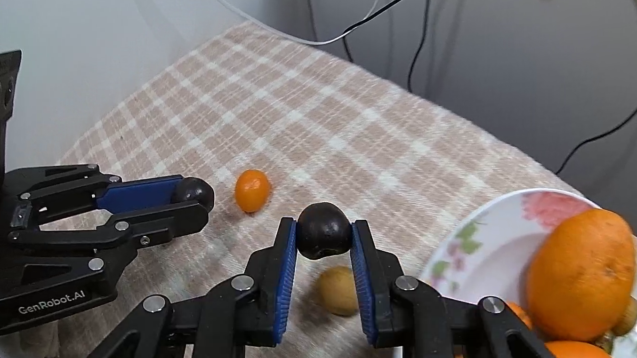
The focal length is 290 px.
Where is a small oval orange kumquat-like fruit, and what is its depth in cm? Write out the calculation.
Pixel: (252, 190)
Edges: (241, 210), (262, 171)
Size in pixels = sqrt((262 - 241)**2 + (210 - 171)**2) = 44 px
Real size ~ 3.0 cm
Depth = focal length * real size / size in pixels = 290 * 3.0 / 44 = 19.8 cm
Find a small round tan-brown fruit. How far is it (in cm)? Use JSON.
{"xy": [338, 290], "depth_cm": 13.4}
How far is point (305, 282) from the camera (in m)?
0.159
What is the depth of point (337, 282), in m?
0.136
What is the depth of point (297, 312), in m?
0.149
